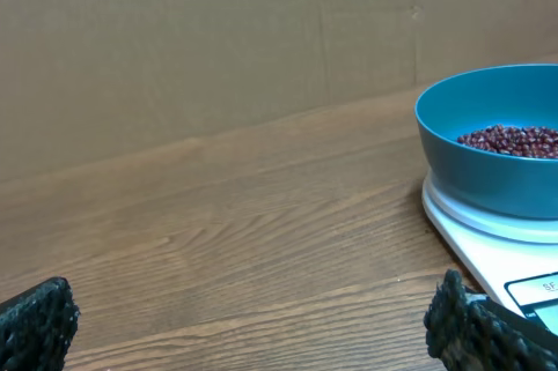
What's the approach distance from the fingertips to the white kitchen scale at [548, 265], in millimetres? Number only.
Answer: 130
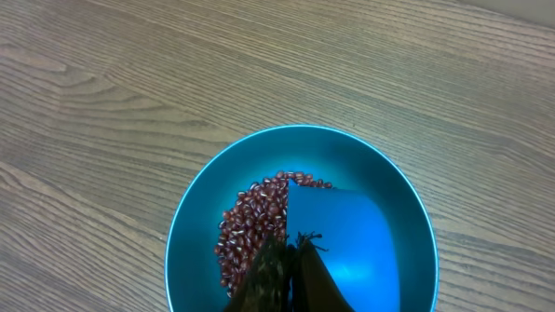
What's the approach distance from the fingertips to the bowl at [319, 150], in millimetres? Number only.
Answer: 137
